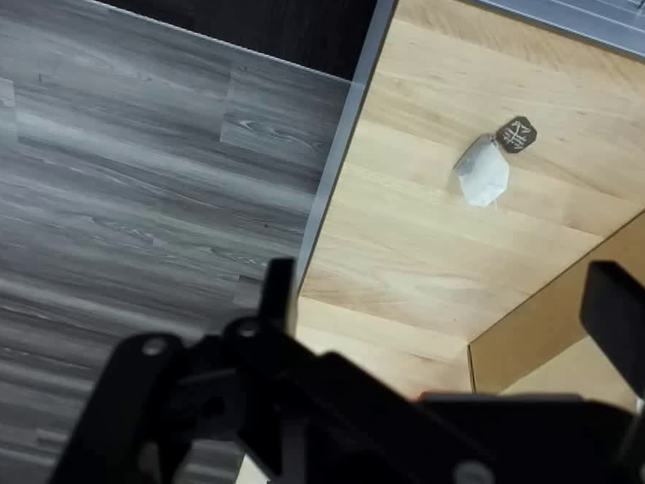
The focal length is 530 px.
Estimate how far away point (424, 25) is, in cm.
39.5
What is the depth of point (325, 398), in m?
0.086
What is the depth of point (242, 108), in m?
1.367
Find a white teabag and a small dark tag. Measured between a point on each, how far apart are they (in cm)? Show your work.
White teabag: pixel (482, 169), depth ≈ 42.2 cm
Small dark tag: pixel (517, 133), depth ≈ 43.7 cm
Gap across the image ≈ 4.6 cm
Depth gap = 43.7 - 42.2 = 1.5 cm
Distance = √(gap across the image² + depth gap²) = √(4.6² + 1.5²) = 4.8 cm
